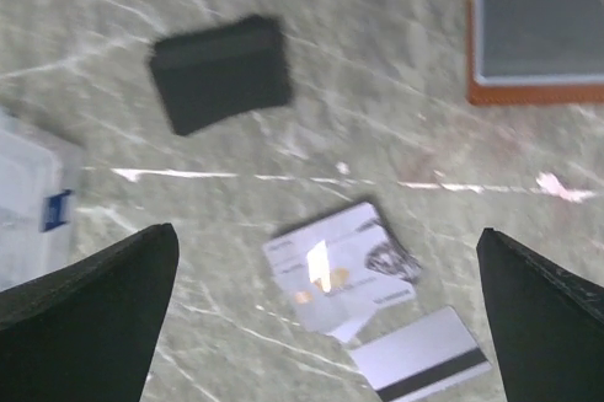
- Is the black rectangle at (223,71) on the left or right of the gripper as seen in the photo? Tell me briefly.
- Horizontally, the black rectangle at (223,71) is offset from the gripper to the left.
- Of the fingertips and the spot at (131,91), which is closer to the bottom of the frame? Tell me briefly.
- The fingertips are nearer the bottom of the frame than the spot at (131,91).
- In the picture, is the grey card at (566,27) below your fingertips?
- No.
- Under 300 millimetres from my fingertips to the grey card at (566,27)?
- yes
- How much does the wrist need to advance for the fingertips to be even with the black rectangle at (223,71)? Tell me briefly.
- The approach depth from the fingertips to the black rectangle at (223,71) is about 7.3 inches.
